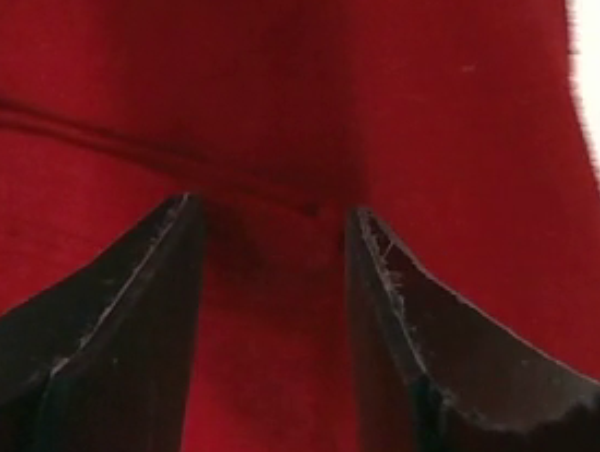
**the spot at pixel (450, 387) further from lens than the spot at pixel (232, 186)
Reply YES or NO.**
NO

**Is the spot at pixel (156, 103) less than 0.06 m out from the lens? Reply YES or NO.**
NO

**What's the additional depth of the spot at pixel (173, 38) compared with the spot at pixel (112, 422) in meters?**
0.068 m

